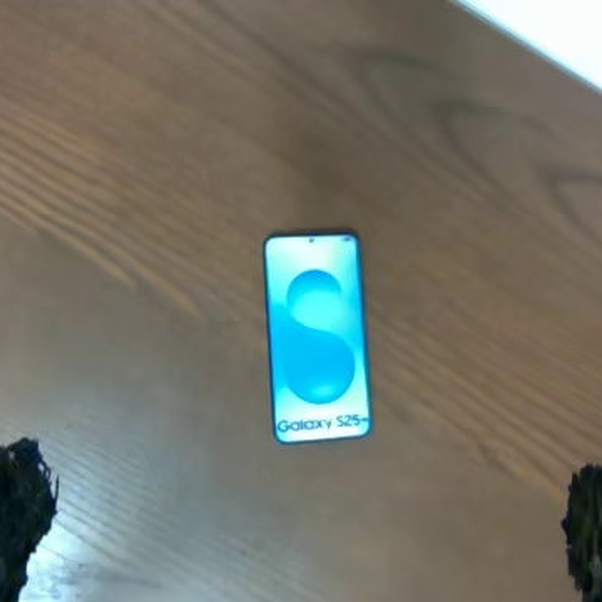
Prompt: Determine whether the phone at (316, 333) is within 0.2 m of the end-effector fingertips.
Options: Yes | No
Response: No

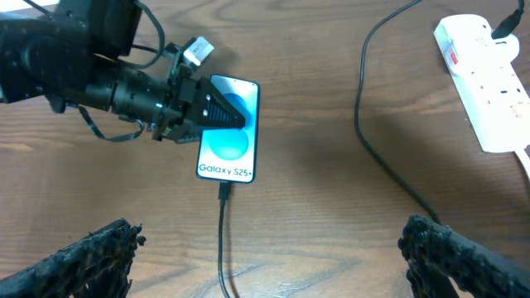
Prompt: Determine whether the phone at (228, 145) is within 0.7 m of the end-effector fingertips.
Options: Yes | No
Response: Yes

